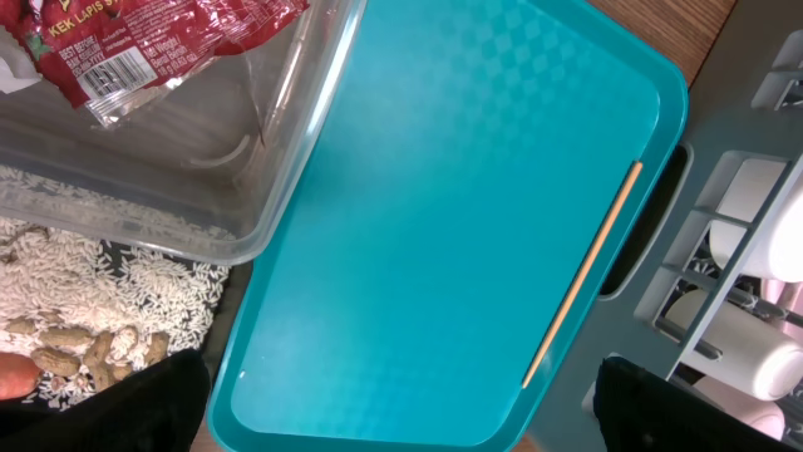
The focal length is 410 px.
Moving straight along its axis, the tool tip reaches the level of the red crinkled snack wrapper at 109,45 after 0.145 meters.
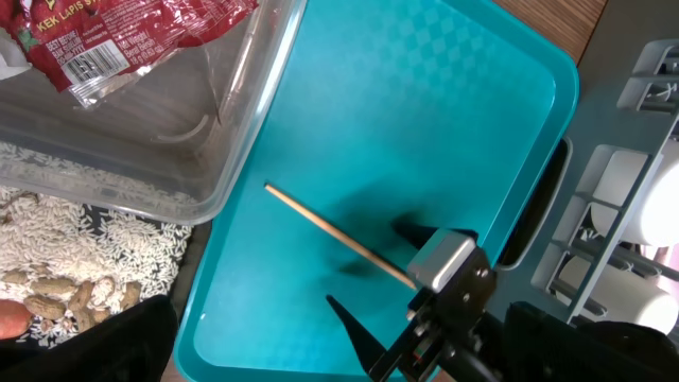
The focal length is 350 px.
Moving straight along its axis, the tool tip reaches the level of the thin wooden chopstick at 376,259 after 0.212 meters.
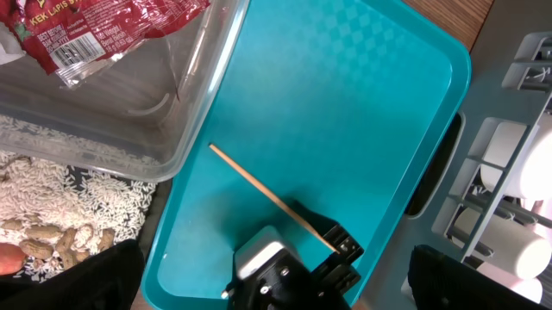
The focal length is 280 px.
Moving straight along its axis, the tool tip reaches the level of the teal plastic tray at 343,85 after 0.246 meters.
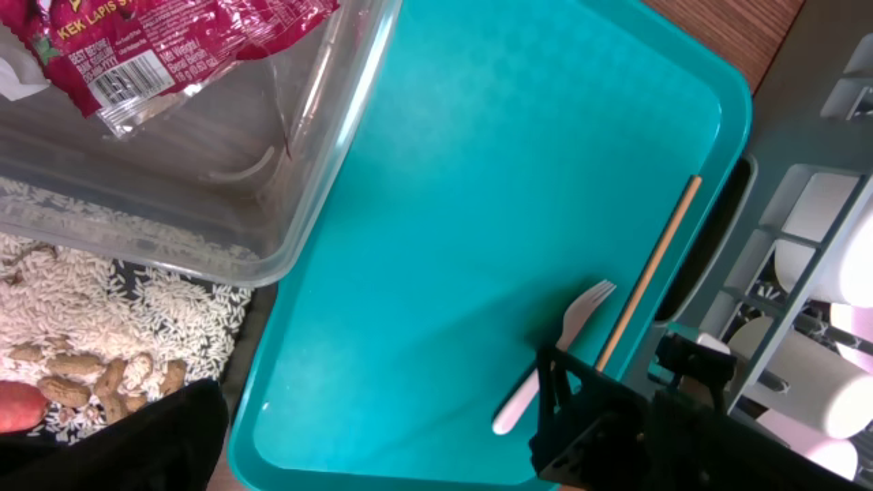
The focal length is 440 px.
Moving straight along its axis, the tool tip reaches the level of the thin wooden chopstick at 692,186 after 0.278 meters.
